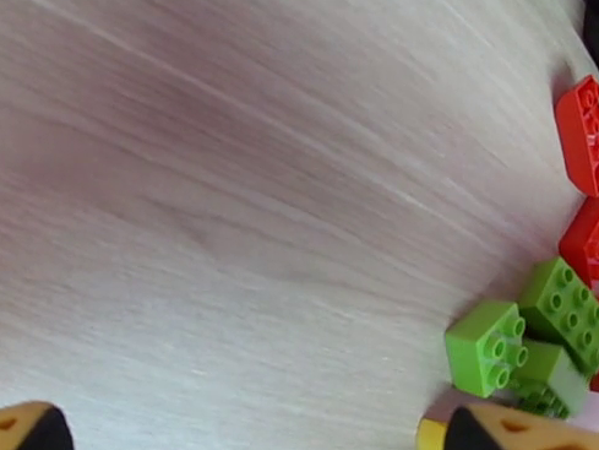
Question: Keeping the gripper fixed, which way in the image must the square green brick at (550, 386) be moved to line up with it: left or right?
Answer: left

Question: Considering the location of the square green brick at (550, 386), what displacement along the camera's left/right, up/down and forward/back would the small green brick at (486, 352) need to reach it? Measure in centimetres. A rough figure will do.
Answer: right: 4; down: 3; forward: 1

